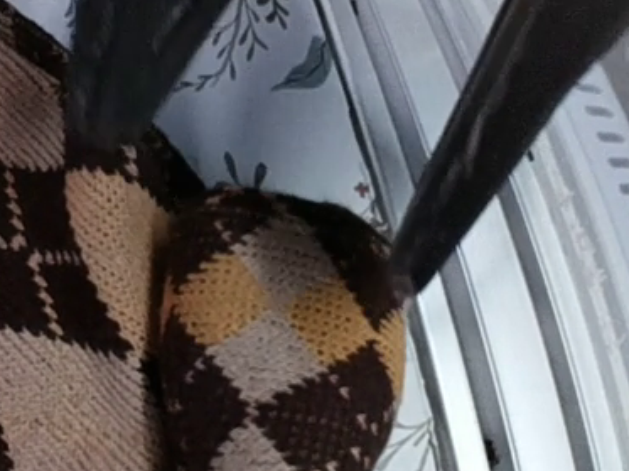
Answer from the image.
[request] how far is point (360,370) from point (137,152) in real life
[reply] Looks like 54 millimeters.
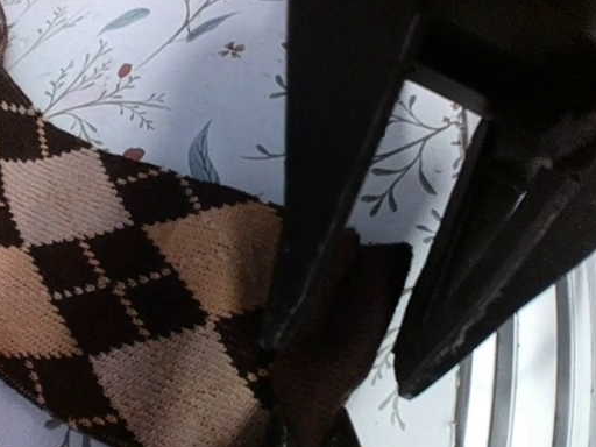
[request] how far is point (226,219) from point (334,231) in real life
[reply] Looks like 54 millimeters.
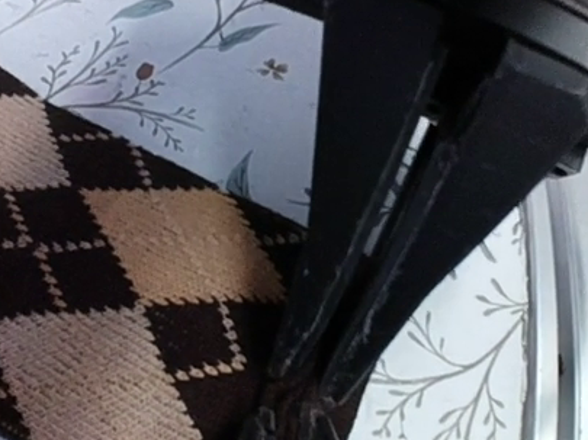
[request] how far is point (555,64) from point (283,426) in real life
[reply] Looks like 80 millimeters.
